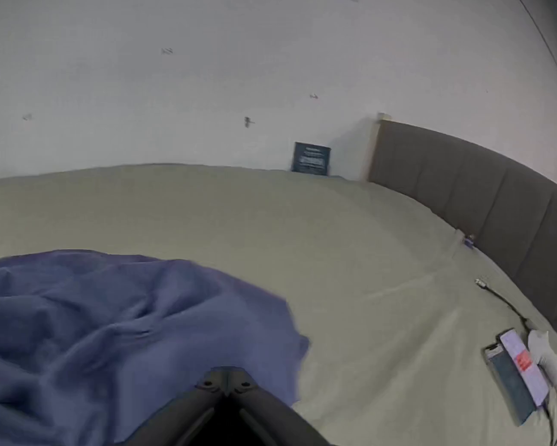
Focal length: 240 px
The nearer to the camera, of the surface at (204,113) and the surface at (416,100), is the surface at (204,113).
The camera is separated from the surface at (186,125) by 34.5 inches.
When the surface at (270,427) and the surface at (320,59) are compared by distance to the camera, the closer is the surface at (270,427).
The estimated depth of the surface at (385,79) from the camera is 40.1 inches.
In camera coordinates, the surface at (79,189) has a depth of 20.1 inches.
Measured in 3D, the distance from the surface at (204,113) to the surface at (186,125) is 3.3 inches.
